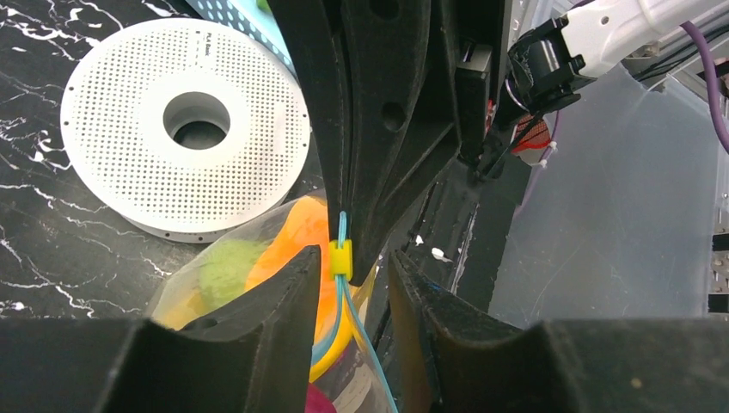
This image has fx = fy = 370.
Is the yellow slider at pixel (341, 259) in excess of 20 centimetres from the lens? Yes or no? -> No
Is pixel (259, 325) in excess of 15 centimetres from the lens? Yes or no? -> No
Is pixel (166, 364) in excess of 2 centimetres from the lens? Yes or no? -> Yes
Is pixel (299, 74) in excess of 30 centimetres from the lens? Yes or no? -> No
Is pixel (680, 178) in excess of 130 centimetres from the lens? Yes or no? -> No
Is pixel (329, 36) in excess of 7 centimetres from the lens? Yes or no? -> Yes
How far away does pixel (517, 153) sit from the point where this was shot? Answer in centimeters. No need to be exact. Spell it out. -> Fifty-two centimetres
